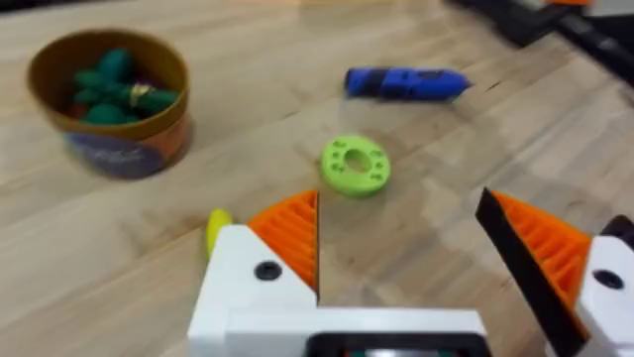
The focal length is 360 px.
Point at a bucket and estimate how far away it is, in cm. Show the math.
Position in the image: (131, 149)
Edge pixels: (108, 29), (108, 174)
Size in pixels = 174 − 29 = 145 px
True size ≈ 15.1 cm
Distance = focal length × true size ÷ size in pixels = 360 × 15.1 ÷ 145 = 37.5 cm
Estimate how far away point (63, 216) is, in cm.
35.8
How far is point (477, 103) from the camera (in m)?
0.617
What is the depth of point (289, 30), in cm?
61.0
